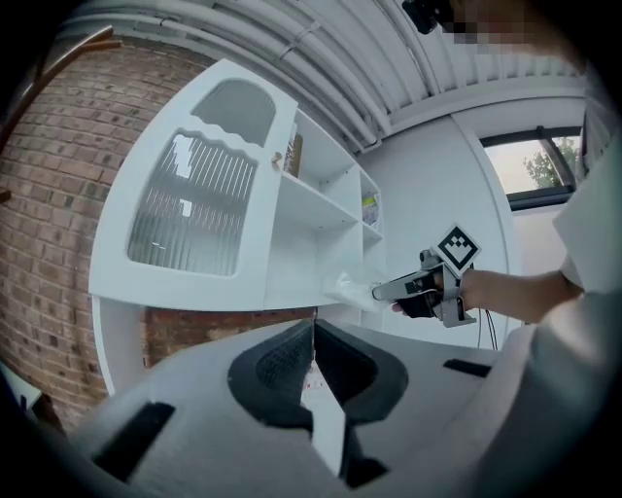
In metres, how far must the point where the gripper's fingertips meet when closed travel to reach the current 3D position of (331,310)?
0.57

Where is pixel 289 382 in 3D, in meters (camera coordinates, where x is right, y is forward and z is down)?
(-0.014, 0.074, 0.087)

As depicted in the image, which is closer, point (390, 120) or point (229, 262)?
point (229, 262)

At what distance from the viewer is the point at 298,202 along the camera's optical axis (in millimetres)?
478

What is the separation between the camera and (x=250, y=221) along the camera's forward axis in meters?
0.26

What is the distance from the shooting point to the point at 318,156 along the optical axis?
0.63 metres

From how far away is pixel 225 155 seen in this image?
23.7cm

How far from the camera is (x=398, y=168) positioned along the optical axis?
1098 millimetres

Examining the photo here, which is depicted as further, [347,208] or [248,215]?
[347,208]

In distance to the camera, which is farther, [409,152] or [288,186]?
[409,152]

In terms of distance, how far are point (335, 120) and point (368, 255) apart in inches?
41.97

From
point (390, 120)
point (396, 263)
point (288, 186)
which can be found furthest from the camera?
point (390, 120)

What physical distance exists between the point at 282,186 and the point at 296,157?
0.14 metres

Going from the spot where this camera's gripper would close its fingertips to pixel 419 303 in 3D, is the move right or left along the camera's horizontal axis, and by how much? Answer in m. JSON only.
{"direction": "right", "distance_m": 0.193}

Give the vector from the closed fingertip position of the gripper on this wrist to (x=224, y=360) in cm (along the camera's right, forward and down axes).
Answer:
(-4.8, -5.8, -0.1)

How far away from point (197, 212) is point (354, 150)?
167.8cm

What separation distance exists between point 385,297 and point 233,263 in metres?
0.28

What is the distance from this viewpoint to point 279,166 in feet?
1.03

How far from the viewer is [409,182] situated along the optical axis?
1.01m

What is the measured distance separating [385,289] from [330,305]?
0.44 meters

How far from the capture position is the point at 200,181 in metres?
0.21

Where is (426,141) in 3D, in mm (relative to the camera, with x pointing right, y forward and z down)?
(1023, 932, -951)

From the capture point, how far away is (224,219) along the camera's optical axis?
0.766 ft

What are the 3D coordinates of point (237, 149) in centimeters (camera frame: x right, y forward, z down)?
(-15.0, 24.7, -20.2)

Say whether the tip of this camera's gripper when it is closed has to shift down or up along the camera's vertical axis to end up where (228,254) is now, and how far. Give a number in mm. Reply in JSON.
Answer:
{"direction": "up", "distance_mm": 42}

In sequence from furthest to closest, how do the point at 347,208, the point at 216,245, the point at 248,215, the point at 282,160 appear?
the point at 347,208
the point at 282,160
the point at 248,215
the point at 216,245

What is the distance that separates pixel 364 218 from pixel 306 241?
1.329ft
